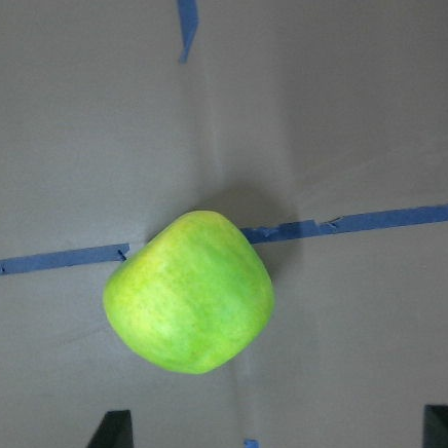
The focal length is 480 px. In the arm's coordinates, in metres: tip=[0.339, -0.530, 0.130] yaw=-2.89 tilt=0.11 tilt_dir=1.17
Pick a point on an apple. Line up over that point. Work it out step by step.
Apple: at (188, 291)
Where the gripper would land: (273, 300)
Gap right in the image ≈ -0.039 m
Gap up in the image ≈ 0.025 m
Image right, in the arm's axes = (cos(yaw), sin(yaw)) = (cos(-2.89), sin(-2.89)) = (-0.969, -0.249)
Image up, in the arm's axes = (-sin(yaw), cos(yaw)) = (0.249, -0.969)
Move = gap right × image right + gap up × image up = -0.039 × (-0.969, -0.249) + 0.025 × (0.249, -0.969) = (0.044, -0.015) m
Target = tip + move = (0.339, -0.530) + (0.044, -0.015) = (0.383, -0.545) m
Distance to move = √(0.044² + (-0.015)²) = 0.046 m
Lined up to begin with (within 0.02 m)? 0.046 ≥ 0.02, so no
